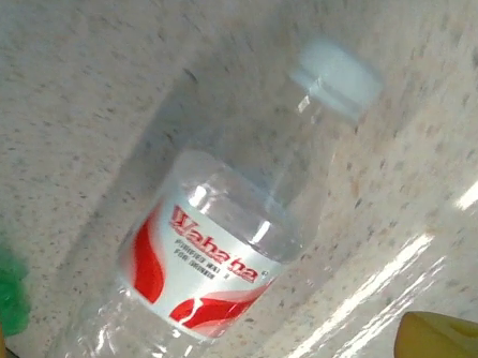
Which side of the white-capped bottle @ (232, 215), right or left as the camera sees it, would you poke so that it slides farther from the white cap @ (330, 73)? right
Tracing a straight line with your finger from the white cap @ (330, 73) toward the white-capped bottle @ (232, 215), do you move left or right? left
